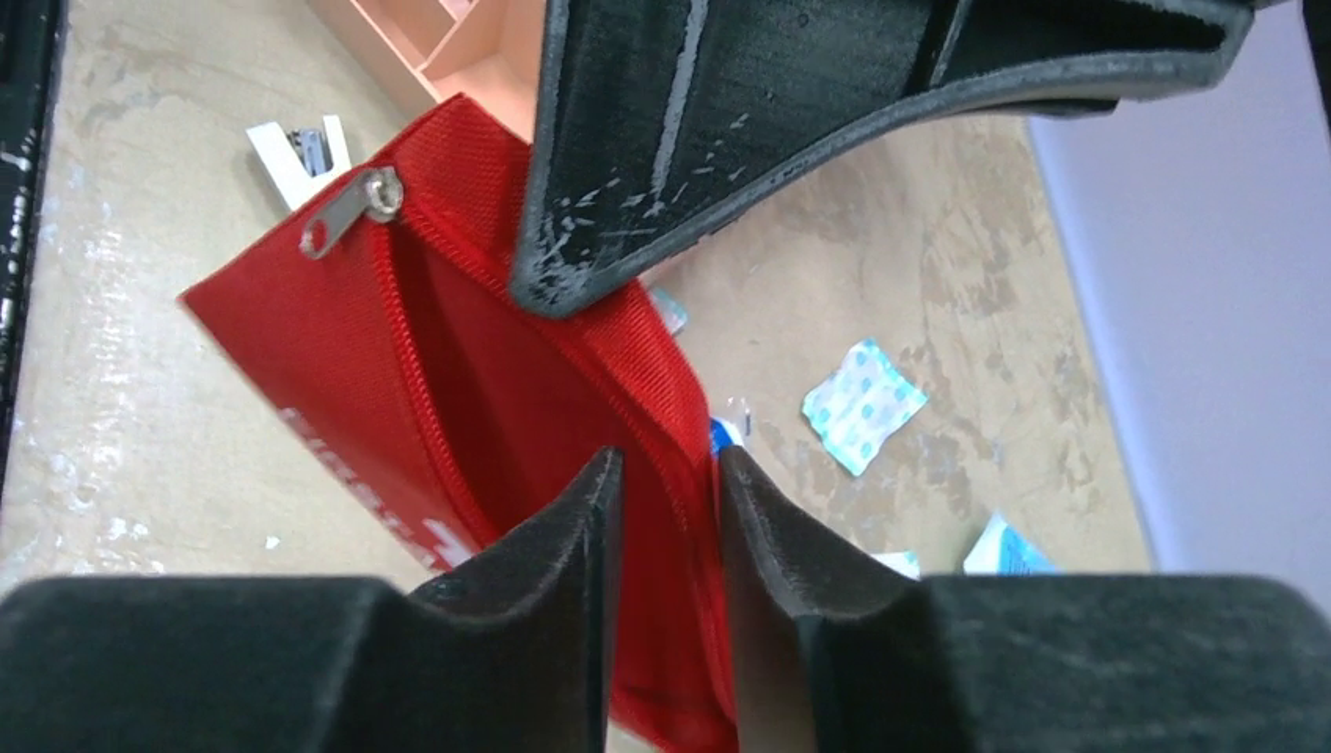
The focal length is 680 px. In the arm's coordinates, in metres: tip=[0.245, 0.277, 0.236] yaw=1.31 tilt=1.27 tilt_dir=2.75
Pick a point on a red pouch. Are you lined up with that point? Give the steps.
Red pouch: pixel (455, 399)
Spot straight below the gripper: (670, 457)
Error right in the image ≈ -0.045 m
Error up in the image ≈ 0.010 m
Image right, in the arm's axes = (cos(yaw), sin(yaw)) = (cos(1.31), sin(1.31)) = (0.258, 0.966)
Image up, in the arm's axes = (-sin(yaw), cos(yaw)) = (-0.966, 0.258)
Move = error right × image right + error up × image up = -0.045 × (0.258, 0.966) + 0.010 × (-0.966, 0.258) = (-0.021, -0.041) m
Goal = tip + move = (0.245, 0.277) + (-0.021, -0.041) = (0.224, 0.236) m
Length of the move = √((-0.021)² + (-0.041)²) = 0.046 m
Lined up (within 0.02 m)? 0.046 ≥ 0.02, so no
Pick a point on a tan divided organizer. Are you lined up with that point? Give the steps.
Tan divided organizer: pixel (441, 47)
Spot straight below the gripper: (670, 457)
Error right in the image ≈ -0.063 m
Error up in the image ≈ 0.253 m
Image right, in the arm's axes = (cos(yaw), sin(yaw)) = (cos(1.31), sin(1.31)) = (0.258, 0.966)
Image up, in the arm's axes = (-sin(yaw), cos(yaw)) = (-0.966, 0.258)
Move = error right × image right + error up × image up = -0.063 × (0.258, 0.966) + 0.253 × (-0.966, 0.258) = (-0.261, 0.004) m
Goal = tip + move = (0.245, 0.277) + (-0.261, 0.004) = (-0.016, 0.281) m
Length of the move = √((-0.261)² + 0.004²) = 0.261 m
Lined up (within 0.02 m)? 0.261 ≥ 0.02, so no
